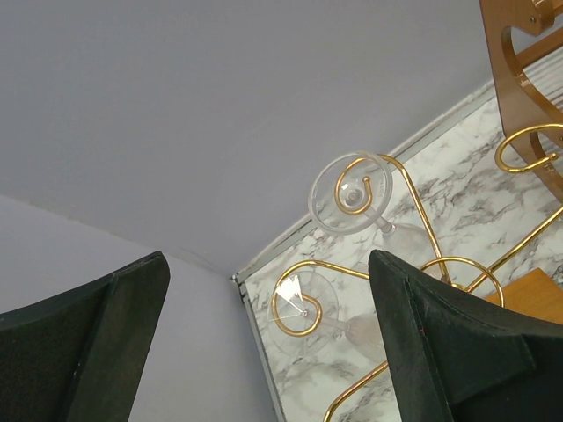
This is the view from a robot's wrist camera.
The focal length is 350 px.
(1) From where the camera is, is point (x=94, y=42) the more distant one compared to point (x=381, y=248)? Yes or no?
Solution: No.
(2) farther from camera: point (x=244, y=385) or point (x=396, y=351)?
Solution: Point (x=244, y=385).
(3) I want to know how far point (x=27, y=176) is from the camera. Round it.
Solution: ~47 cm.
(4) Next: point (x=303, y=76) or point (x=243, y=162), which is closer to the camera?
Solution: Point (x=303, y=76).
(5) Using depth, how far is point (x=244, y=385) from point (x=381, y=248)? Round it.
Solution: ~35 cm.
